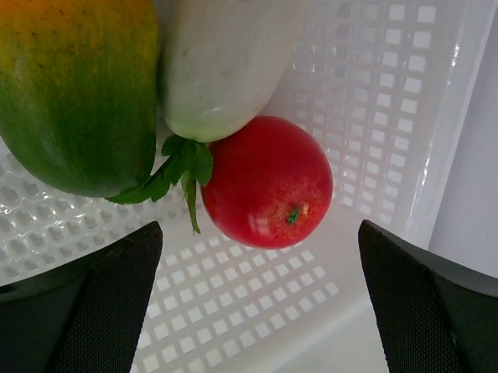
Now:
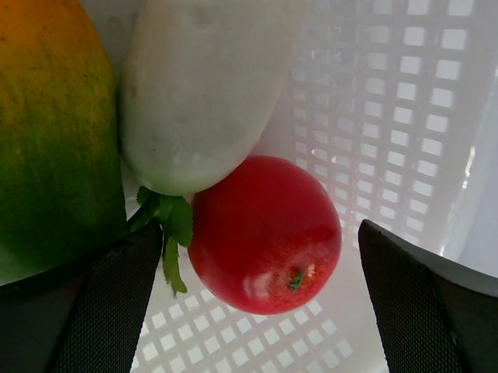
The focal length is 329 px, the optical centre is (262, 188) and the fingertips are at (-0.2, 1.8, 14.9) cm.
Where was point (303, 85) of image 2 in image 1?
[306, 74]
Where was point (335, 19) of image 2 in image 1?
[334, 20]
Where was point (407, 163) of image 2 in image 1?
[386, 139]
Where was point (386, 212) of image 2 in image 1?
[370, 182]
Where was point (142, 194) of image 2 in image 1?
[170, 144]
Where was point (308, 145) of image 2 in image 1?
[307, 125]
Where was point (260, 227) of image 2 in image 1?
[265, 166]
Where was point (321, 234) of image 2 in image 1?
[315, 176]
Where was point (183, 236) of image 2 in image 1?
[203, 175]
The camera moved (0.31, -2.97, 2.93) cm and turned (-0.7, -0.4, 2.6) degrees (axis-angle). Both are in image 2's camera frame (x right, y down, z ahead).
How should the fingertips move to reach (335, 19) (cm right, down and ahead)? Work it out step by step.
Same point in image 1: (334, 20)
Lens distortion: small
With the camera's turn undone = (334, 20) rotated by (0.7, 0.4, -2.6) degrees = (329, 11)
Parallax in y = 11 - 19 = -8 px, too small to triangulate
Depth: about 14.1 cm
Right of the camera = (x - centre x) * depth / focal length = (335 - 262) * 14.1 / 329 = 3.1 cm
Down from the camera = (y - centre y) * depth / focal length = (19 - 188) * 14.1 / 329 = -7.2 cm
Offset = (right, down, depth) - fingertips = (3.1, -7.2, 14.1) - (-0.2, 1.8, 14.9) = (3.3, -9.0, -0.8) cm
If I closed now, would that point be between the fingertips? no
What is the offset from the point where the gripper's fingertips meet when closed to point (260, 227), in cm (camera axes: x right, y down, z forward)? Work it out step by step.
Same point in image 1: (265, 166)
Lens distortion: small
With the camera's turn undone = (265, 166) rotated by (0.7, 0.4, -2.6) degrees = (266, 162)
Parallax in y = 162 - 227 = -65 px
Pixels from centre = 162 - 188 = -26 px
Depth = (focal length * move down - pixels from centre * move ahead) / parallax = (329 * (-2.97) - (-26) * 2.93) / (-65) = (-977.13 - (-76.18)) / (-65) = -900.95 / (-65) = 13.9 cm
Right of the camera = (x - centre x) * depth / focal length = (260 - 262) * 13.9 / 329 = -0.1 cm
Down from the camera = (y - centre y) * depth / focal length = (227 - 188) * 13.9 / 329 = 1.6 cm
Offset = (right, down, depth) - fingertips = (-0.1, 1.6, 13.9) - (-0.2, 1.8, 14.9) = (0.1, -0.2, -1.0) cm
If I closed now, would that point be between the fingertips? yes
